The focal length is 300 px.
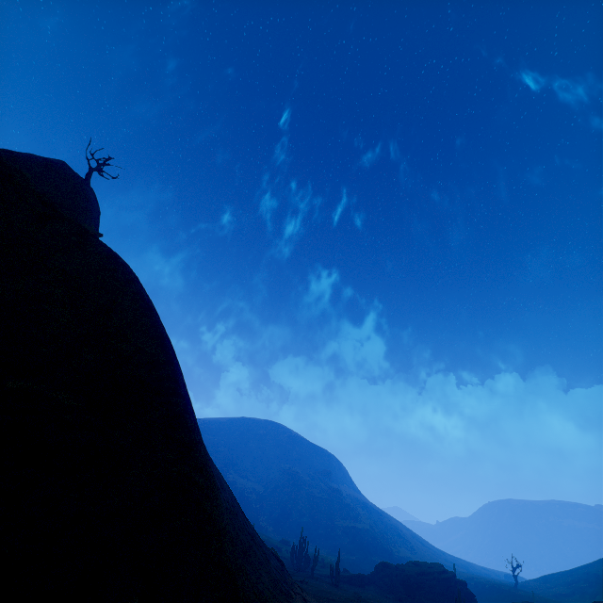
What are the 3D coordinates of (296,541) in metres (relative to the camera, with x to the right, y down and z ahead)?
(-1.27, 58.90, 74.06)

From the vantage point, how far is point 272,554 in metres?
27.3

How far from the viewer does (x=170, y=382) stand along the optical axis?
1028 cm

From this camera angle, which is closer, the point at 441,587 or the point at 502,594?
the point at 441,587

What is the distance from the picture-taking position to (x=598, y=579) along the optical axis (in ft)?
218

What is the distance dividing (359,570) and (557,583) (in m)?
48.1

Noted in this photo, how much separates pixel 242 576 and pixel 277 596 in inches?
354

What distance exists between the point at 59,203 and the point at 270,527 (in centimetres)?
8793

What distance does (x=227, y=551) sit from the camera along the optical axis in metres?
8.55

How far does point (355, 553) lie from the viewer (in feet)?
238

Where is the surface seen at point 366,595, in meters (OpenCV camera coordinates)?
(8.25, 37.11, 38.00)

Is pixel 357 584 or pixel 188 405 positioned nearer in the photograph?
pixel 188 405

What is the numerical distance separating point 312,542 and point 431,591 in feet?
135

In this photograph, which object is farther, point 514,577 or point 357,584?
point 514,577

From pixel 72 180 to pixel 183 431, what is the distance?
19864 millimetres

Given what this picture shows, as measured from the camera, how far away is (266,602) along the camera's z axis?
1245 cm

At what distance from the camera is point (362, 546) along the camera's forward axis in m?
74.7

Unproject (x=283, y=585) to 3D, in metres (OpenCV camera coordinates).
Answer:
(-1.20, 18.49, 19.62)

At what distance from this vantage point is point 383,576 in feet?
155

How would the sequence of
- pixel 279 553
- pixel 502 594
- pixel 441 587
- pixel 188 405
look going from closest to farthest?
pixel 188 405, pixel 441 587, pixel 279 553, pixel 502 594

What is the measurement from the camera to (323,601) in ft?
85.9

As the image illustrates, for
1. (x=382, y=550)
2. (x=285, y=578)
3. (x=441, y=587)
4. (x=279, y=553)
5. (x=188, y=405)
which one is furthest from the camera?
(x=382, y=550)

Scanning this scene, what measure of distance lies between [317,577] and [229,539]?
49.1m
